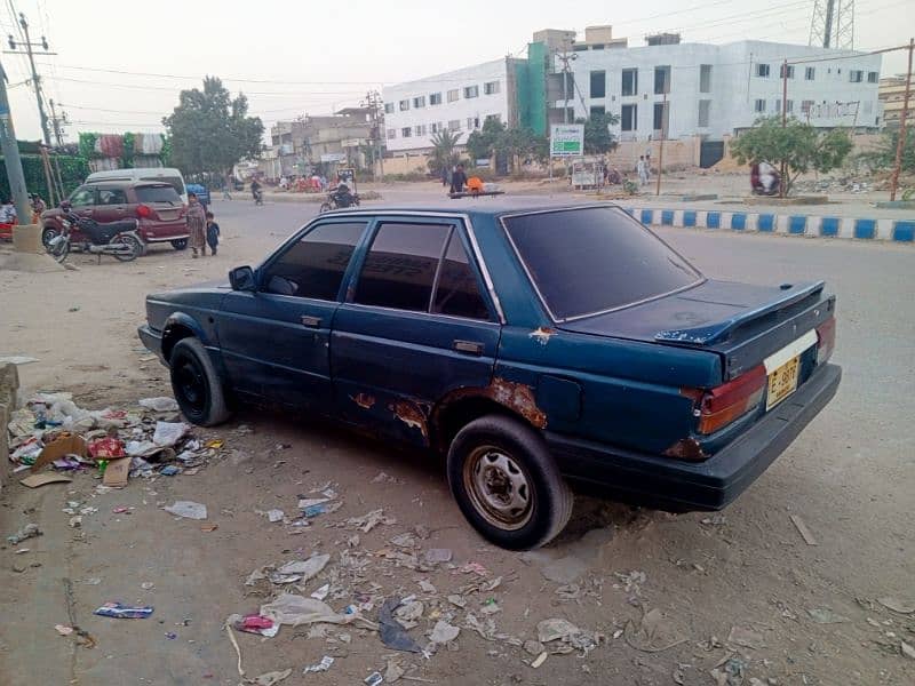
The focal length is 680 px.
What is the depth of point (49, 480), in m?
4.23
